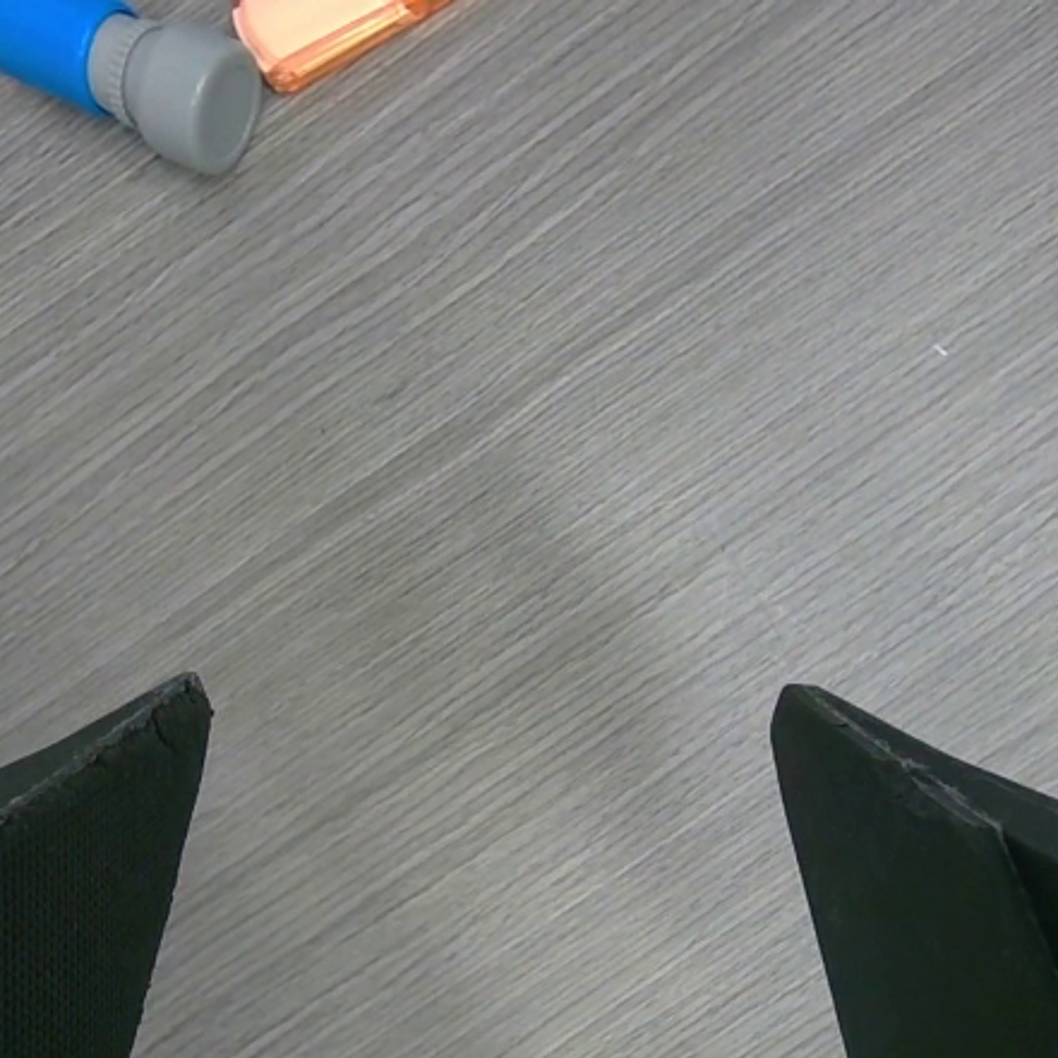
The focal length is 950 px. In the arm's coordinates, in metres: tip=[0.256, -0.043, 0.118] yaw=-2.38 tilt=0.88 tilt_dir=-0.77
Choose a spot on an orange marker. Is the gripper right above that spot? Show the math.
Orange marker: pixel (303, 41)
Going straight down, the gripper lands at: (522, 647)
Error right in the picture ≈ -0.055 m
Error up in the picture ≈ 0.156 m
Picture right, in the arm's axes = (cos(yaw), sin(yaw)) = (cos(-2.38), sin(-2.38)) = (-0.724, -0.690)
Picture up, in the arm's axes = (-sin(yaw), cos(yaw)) = (0.690, -0.724)
Move = error right × picture right + error up × picture up = -0.055 × (-0.724, -0.690) + 0.156 × (0.690, -0.724) = (0.147, -0.075) m
Goal = tip + move = (0.256, -0.043) + (0.147, -0.075) = (0.403, -0.118) m
Distance to move = √(0.147² + (-0.075)²) = 0.165 m
Lined up (within 0.02 m)? 0.165 ≥ 0.02, so no
